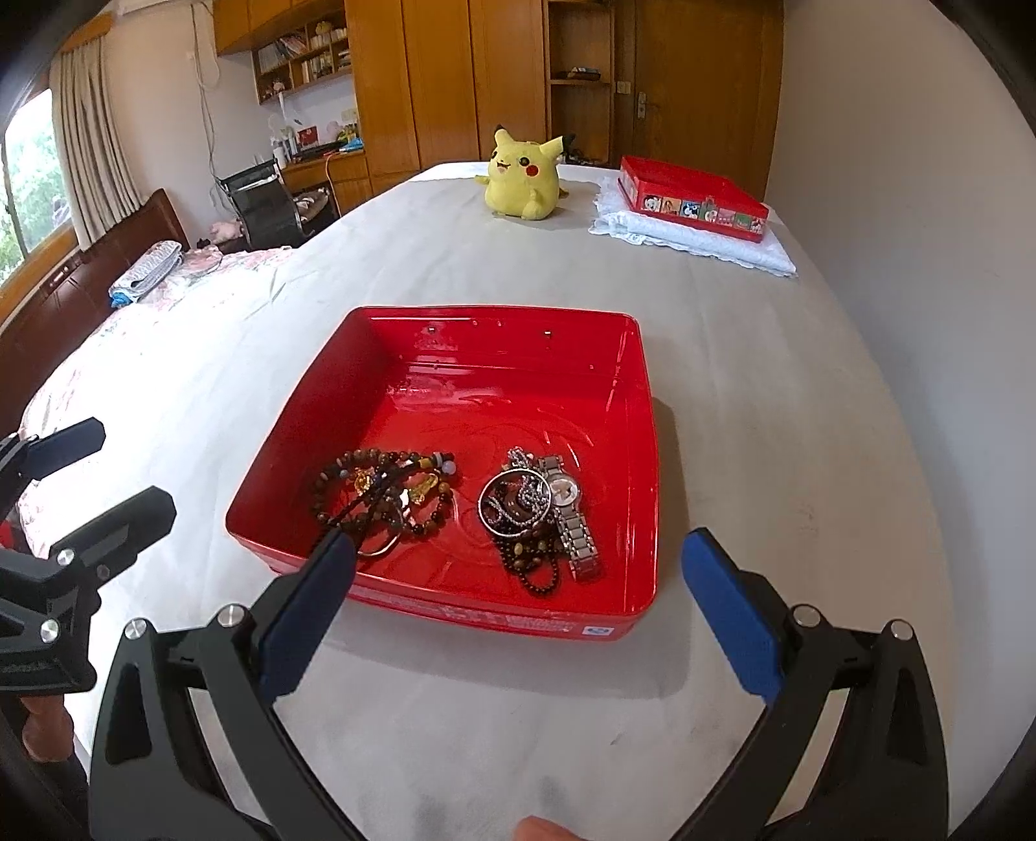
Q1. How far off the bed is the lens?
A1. 0.241m.

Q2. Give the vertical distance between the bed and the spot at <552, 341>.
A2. 0.037m.

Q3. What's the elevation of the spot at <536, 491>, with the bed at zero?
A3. 0.015m.

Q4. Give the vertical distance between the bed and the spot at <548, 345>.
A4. 0.032m.

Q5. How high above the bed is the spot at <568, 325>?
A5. 0.053m.

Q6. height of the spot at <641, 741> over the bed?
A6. 0.000m.

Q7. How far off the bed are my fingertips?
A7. 0.119m.

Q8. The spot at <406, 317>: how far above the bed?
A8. 0.054m.

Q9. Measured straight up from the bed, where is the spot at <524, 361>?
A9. 0.016m.

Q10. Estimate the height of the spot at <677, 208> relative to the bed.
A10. 0.050m.

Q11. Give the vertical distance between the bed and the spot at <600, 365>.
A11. 0.017m.

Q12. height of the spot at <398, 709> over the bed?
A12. 0.000m.

